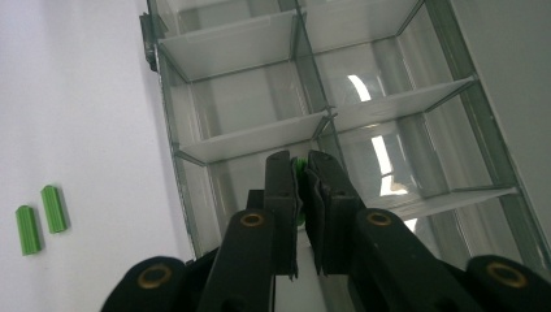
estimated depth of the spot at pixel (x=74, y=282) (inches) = 6
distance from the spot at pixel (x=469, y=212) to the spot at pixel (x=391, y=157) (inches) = 2
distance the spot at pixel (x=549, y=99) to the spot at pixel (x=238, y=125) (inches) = 7
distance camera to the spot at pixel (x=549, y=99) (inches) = 6
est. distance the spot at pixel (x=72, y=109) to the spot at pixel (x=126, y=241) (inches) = 3
